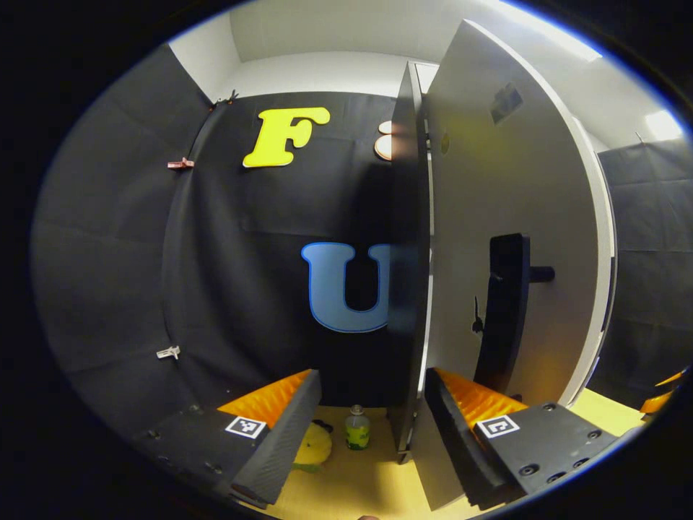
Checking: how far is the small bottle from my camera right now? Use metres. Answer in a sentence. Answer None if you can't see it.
From the viewpoint of this photo, the small bottle is 0.396 meters away.
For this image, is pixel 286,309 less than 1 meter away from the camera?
Yes
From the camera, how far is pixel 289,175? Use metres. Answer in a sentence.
In camera coordinates, pixel 289,175 has a depth of 0.670 meters.
